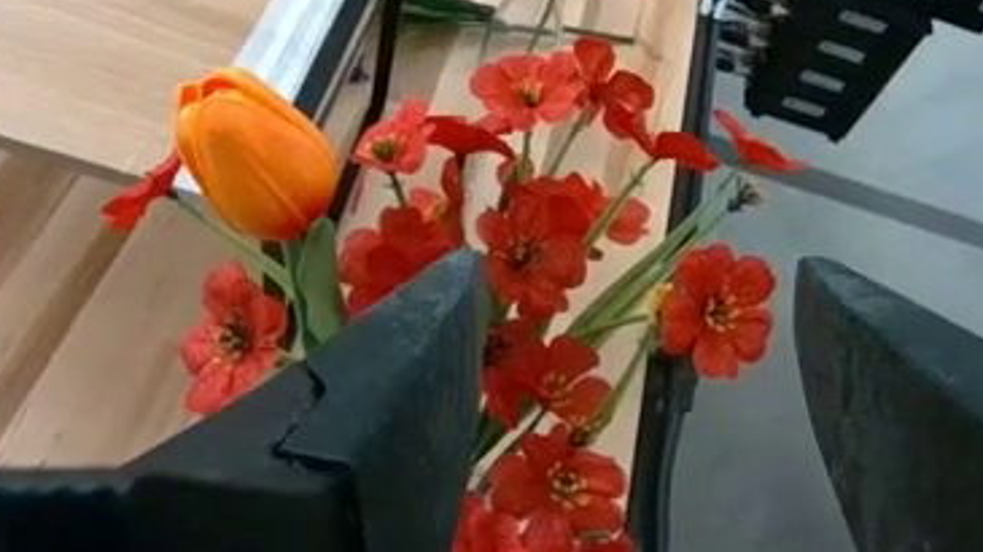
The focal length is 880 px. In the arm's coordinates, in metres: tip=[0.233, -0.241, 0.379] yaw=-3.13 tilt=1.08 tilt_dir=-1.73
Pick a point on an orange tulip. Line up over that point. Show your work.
Orange tulip: at (257, 154)
Going straight down, the gripper lands: below the image
Gap right in the image ~ -0.062 m
Gap up in the image ~ 0.075 m
Image right, in the arm's axes = (cos(yaw), sin(yaw)) = (cos(-3.13), sin(-3.13)) = (-1.000, -0.012)
Image up, in the arm's axes = (-sin(yaw), cos(yaw)) = (0.012, -1.000)
Move = gap right * image right + gap up * image up = -0.062 * (-1.000, -0.012) + 0.075 * (0.012, -1.000) = (0.063, -0.074) m
Goal = tip + move = (0.233, -0.241) + (0.063, -0.074) = (0.296, -0.315) m
Distance to move = sqrt(0.063**2 + (-0.074)**2) = 0.097 m
Already lined up (within 0.02 m)? 0.097 >= 0.02, so no
